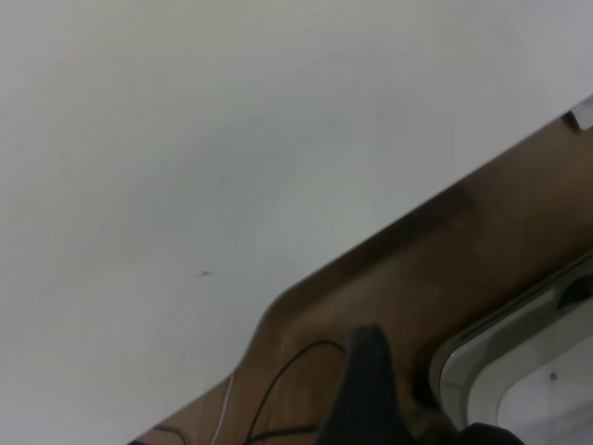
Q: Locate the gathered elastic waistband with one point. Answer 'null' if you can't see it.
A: null
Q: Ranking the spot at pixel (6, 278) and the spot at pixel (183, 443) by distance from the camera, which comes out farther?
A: The spot at pixel (183, 443).
